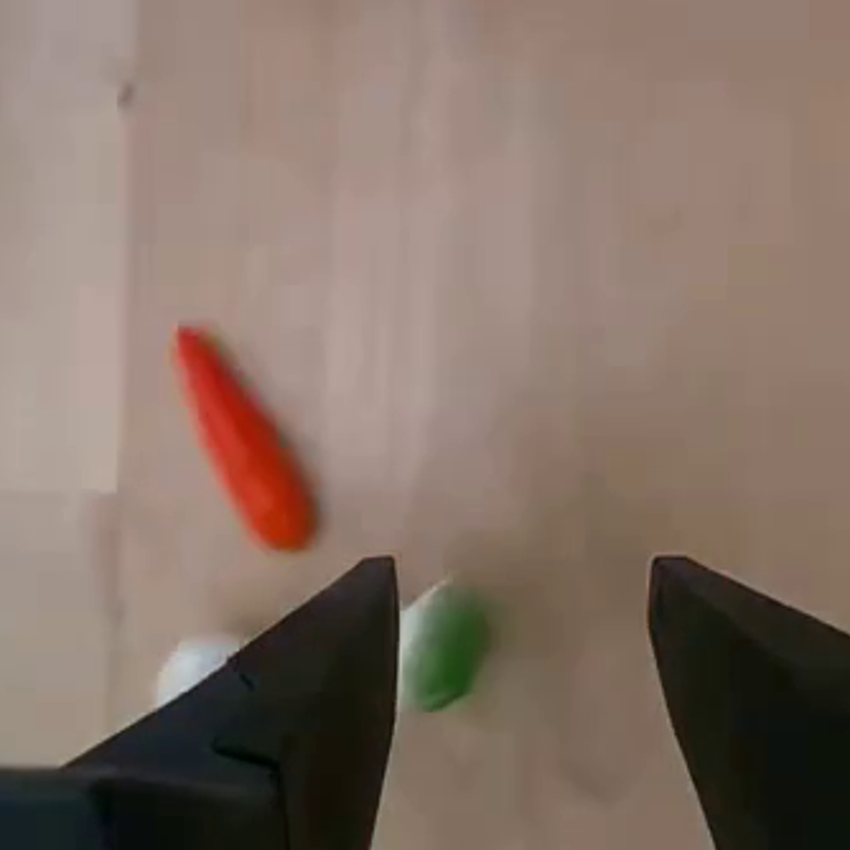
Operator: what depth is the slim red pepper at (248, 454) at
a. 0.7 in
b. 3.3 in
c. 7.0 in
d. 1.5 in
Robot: c.
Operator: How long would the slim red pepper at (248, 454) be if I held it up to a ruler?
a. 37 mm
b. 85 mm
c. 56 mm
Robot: c.
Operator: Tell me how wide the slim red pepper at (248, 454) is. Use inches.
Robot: 0.6 in
